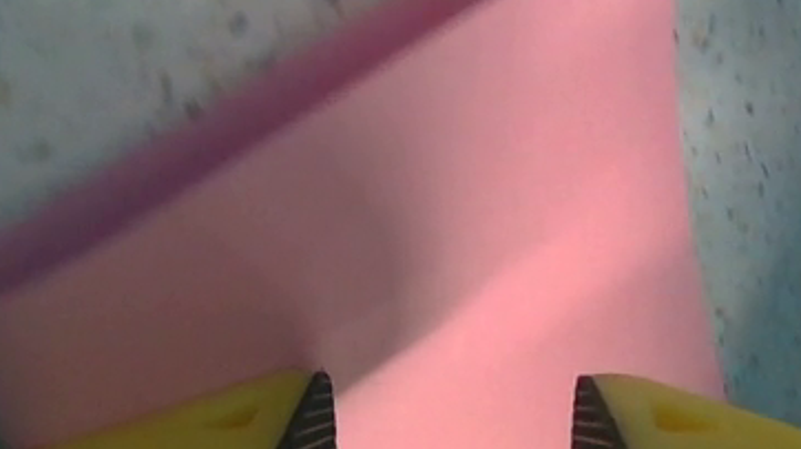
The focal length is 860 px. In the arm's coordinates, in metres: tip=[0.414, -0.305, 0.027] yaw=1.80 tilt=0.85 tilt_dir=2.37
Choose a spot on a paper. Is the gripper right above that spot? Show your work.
Paper: at (463, 191)
Where the gripper would land: (371, 378)
Gap right in the picture: about 0.015 m
Gap up in the picture: about 0.021 m
Picture right, in the arm's axes = (cos(yaw), sin(yaw)) = (cos(1.80), sin(1.80)) = (-0.227, 0.974)
Picture up, in the arm's axes = (-sin(yaw), cos(yaw)) = (-0.974, -0.227)
Move = gap right * picture right + gap up * picture up = 0.015 * (-0.227, 0.974) + 0.021 * (-0.974, -0.227) = (-0.024, 0.010) m
New position = tip + move = (0.414, -0.305) + (-0.024, 0.010) = (0.390, -0.295) m
Length of the move = sqrt((-0.024)^2 + 0.010^2) = 0.026 m
Lined up (within 0.02 m)? 0.026 >= 0.02, so no
